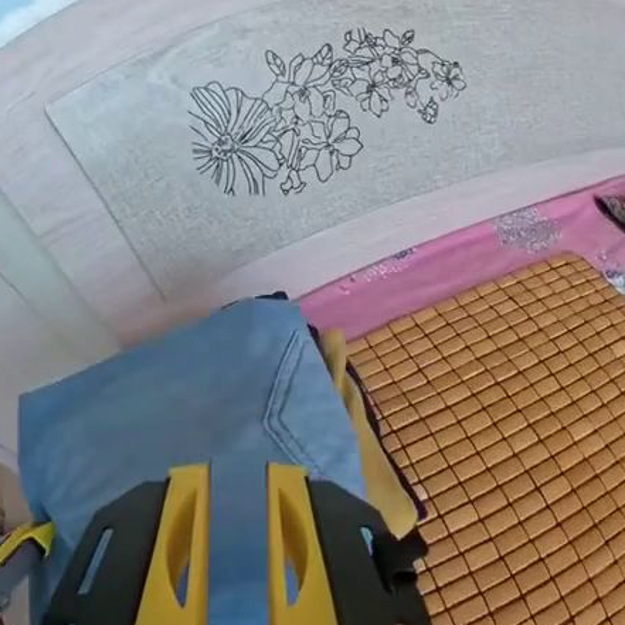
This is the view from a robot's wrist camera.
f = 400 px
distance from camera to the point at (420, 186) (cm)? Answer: 66.0 cm.
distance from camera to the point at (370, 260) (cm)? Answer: 69.9 cm.
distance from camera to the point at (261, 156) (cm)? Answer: 55.1 cm.
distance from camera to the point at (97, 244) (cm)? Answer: 51.9 cm.
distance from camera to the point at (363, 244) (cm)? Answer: 67.9 cm.
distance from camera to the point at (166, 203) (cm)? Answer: 53.2 cm.
